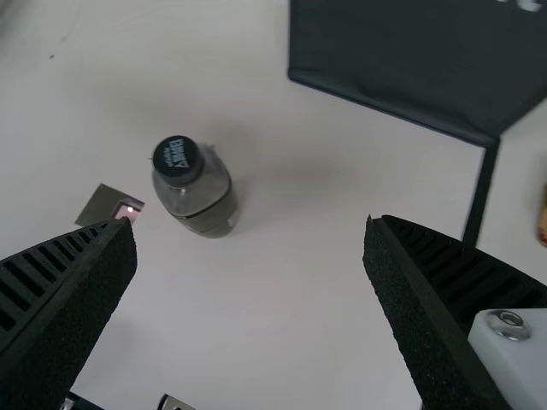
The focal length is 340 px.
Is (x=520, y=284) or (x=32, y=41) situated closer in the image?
(x=520, y=284)

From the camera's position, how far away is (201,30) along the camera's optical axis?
0.513m

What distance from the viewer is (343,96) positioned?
463mm

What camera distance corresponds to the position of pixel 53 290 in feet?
0.250

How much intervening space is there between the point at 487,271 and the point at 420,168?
0.386 meters

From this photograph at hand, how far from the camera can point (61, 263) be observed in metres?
0.087

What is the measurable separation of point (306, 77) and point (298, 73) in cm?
1.2

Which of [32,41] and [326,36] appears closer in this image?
[326,36]

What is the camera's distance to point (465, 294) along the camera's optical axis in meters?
0.075

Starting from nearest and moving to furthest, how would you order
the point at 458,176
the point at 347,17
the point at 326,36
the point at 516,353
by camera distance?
the point at 516,353 → the point at 347,17 → the point at 326,36 → the point at 458,176

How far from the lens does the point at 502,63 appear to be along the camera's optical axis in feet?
1.097

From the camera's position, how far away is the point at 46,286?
0.078 metres

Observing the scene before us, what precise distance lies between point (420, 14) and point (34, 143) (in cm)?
50.0

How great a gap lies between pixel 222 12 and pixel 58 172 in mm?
342

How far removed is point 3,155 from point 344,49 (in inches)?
18.51

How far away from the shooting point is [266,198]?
0.424 m

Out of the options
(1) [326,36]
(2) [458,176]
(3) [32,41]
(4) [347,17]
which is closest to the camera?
(4) [347,17]

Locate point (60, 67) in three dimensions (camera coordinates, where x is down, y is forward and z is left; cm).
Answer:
(-20.5, 49.7, 32.0)

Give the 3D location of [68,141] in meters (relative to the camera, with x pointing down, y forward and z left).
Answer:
(-0.087, 0.456, 0.282)

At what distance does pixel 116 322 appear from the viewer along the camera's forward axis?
1.244ft

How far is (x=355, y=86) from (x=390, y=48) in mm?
82

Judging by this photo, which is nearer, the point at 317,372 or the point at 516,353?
the point at 516,353

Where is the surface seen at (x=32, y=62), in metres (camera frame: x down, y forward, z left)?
(-0.214, 0.501, 0.364)
